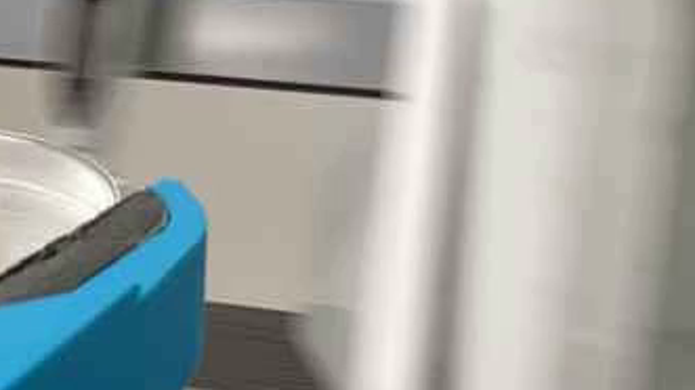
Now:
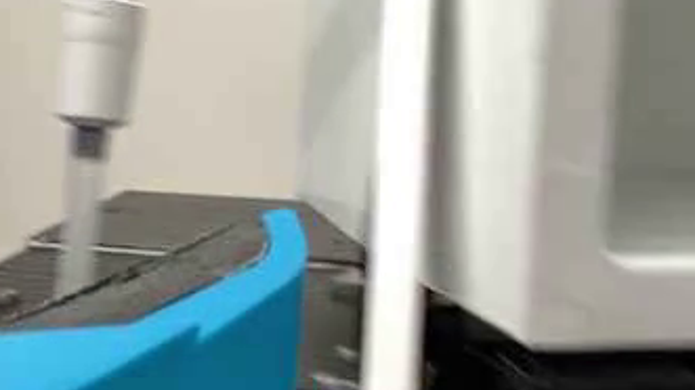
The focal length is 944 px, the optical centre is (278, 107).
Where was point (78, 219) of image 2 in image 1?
out of view
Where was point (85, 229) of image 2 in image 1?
out of view
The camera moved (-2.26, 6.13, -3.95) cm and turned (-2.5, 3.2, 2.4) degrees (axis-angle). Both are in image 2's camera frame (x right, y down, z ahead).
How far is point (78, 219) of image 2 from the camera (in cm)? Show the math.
Same point in image 1: out of view, so can't triangulate
Estimated depth ≈ 40.5 cm
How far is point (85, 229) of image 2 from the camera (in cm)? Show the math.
Same point in image 1: out of view, so can't triangulate
Estimated depth ≈ 40.6 cm
